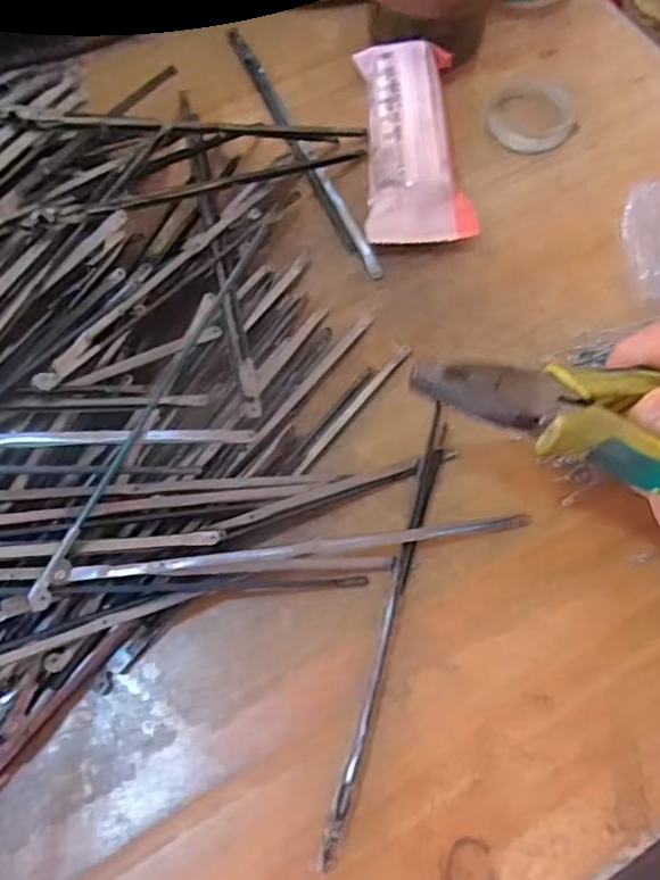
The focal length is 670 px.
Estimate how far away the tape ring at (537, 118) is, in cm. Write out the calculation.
Edges: (486, 118), (577, 118)
Physical span ≈ 5.0 cm
Span in pixels = 577 − 486 = 91 px
Distance from the camera = focal length × physical span / span in pixels = 670 × 5.0 / 91 = 36.8 cm
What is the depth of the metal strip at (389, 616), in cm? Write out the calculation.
Edges: (442, 415), (324, 869)
Physical span ≈ 17.9 cm
Span in pixels = √((442 − 324)² + (869 − 415)²) = 469 px
Distance from the camera = focal length × physical span / span in pixels = 670 × 17.9 / 469 = 25.6 cm
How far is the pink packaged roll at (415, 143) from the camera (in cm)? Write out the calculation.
Edges: (392, 43), (423, 244)
Physical span ≈ 10.4 cm
Span in pixels = √((423 − 392)² + (244 − 43)²) = 203 px
Distance from the camera = focal length × physical span / span in pixels = 670 × 10.4 / 203 = 34.3 cm
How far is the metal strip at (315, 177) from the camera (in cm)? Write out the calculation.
Edges: (228, 31), (379, 279)
Physical span ≈ 15.5 cm
Span in pixels = √((379 − 228)² + (279 − 31)²) = 290 px
Distance from the camera = focal length × physical span / span in pixels = 670 × 15.5 / 290 = 35.8 cm
